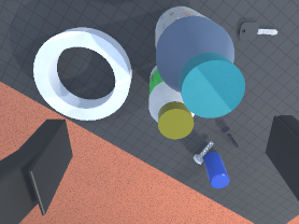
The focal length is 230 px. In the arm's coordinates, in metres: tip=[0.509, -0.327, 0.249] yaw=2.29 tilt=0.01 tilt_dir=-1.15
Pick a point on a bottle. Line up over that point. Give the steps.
Bottle: pixel (169, 109)
Where the gripper would land: (161, 51)
Gap right in the image ≈ 0.004 m
Gap up in the image ≈ -0.021 m
Image right, in the arm's axes = (cos(yaw), sin(yaw)) = (cos(2.29), sin(2.29)) = (-0.659, 0.752)
Image up, in the arm's axes = (-sin(yaw), cos(yaw)) = (-0.752, -0.659)
Move = gap right · image right + gap up · image up = 0.004 · (-0.659, 0.752) + (-0.021) · (-0.752, -0.659) = (0.013, 0.017) m
Target = tip + move = (0.509, -0.327) + (0.013, 0.017) = (0.522, -0.310) m
Length of the move = √(0.013² + 0.017²) = 0.021 m
Lined up before the move (within 0.02 m)? 0.021 ≥ 0.02, so no
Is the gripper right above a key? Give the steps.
Key: pixel (253, 30)
Where the gripper would land: (161, 51)
Gap right in the image ≈ 0.105 m
Gap up in the image ≈ 0.023 m
Image right, in the arm's axes = (cos(yaw), sin(yaw)) = (cos(2.29), sin(2.29)) = (-0.659, 0.752)
Image up, in the arm's axes = (-sin(yaw), cos(yaw)) = (-0.752, -0.659)
Move = gap right · image right + gap up · image up = 0.105 · (-0.659, 0.752) + 0.023 · (-0.752, -0.659) = (-0.086, 0.064) m
Target = tip + move = (0.509, -0.327) + (-0.086, 0.064) = (0.423, -0.263) m
Length of the move = √((-0.086)² + 0.064²) = 0.107 m
Lined up (within 0.02 m)? 0.107 ≥ 0.02, so no
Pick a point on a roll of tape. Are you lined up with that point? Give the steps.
Roll of tape: pixel (65, 96)
Where the gripper would land: (161, 51)
Gap right in the image ≈ -0.118 m
Gap up in the image ≈ -0.052 m
Image right, in the arm's axes = (cos(yaw), sin(yaw)) = (cos(2.29), sin(2.29)) = (-0.659, 0.752)
Image up, in the arm's axes = (-sin(yaw), cos(yaw)) = (-0.752, -0.659)
Move = gap right · image right + gap up · image up = -0.118 · (-0.659, 0.752) + (-0.052) · (-0.752, -0.659) = (0.117, -0.054) m
Target = tip + move = (0.509, -0.327) + (0.117, -0.054) = (0.626, -0.381) m
Length of the move = √(0.117² + (-0.054)²) = 0.129 m
Lined up (within 0.02 m)? 0.129 ≥ 0.02, so no
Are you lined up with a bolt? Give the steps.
Bolt: pixel (226, 130)
Where the gripper would land: (161, 51)
Gap right in the image ≈ 0.089 m
Gap up in the image ≈ -0.108 m
Image right, in the arm's axes = (cos(yaw), sin(yaw)) = (cos(2.29), sin(2.29)) = (-0.659, 0.752)
Image up, in the arm's axes = (-sin(yaw), cos(yaw)) = (-0.752, -0.659)
Move = gap right · image right + gap up · image up = 0.089 · (-0.659, 0.752) + (-0.108) · (-0.752, -0.659) = (0.023, 0.138) m
Target = tip + move = (0.509, -0.327) + (0.023, 0.138) = (0.532, -0.189) m
Length of the move = √(0.023² + 0.138²) = 0.140 m
Lined up (within 0.02 m)? 0.140 ≥ 0.02, so no
